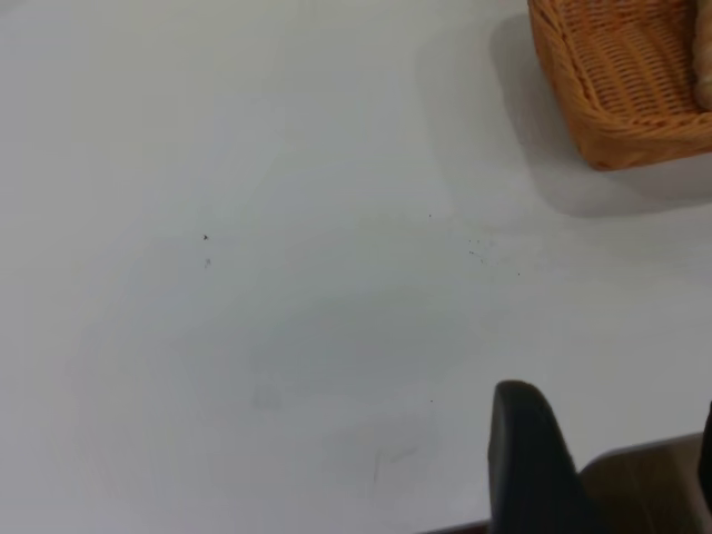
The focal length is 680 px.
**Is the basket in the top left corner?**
No, the basket is in the top right corner.

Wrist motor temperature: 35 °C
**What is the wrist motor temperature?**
The wrist motor temperature is 35 °C.

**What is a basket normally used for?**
Holding or carrying things

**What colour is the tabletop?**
The tabletop is a pale greyish white.

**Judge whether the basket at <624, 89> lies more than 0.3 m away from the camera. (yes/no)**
yes

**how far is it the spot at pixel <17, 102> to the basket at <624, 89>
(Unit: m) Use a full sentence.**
In the real scene, the spot at pixel <17, 102> and the basket at <624, 89> are separated by 0.488 m, point to point.

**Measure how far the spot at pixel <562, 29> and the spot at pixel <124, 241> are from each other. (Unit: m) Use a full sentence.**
The 3D distance between the spot at pixel <562, 29> and the spot at pixel <124, 241> comes to 0.341 m.

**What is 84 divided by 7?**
12

